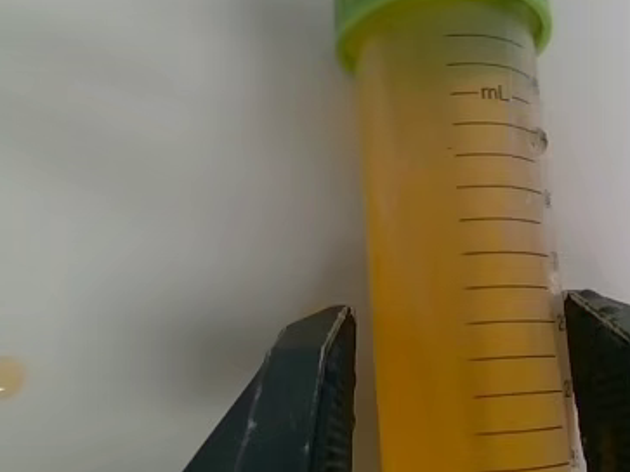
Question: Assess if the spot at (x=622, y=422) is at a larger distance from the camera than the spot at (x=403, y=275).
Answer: no

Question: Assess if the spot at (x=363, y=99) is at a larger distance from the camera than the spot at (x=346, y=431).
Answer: yes

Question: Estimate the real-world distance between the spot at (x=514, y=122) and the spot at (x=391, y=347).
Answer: approximately 3.7 cm

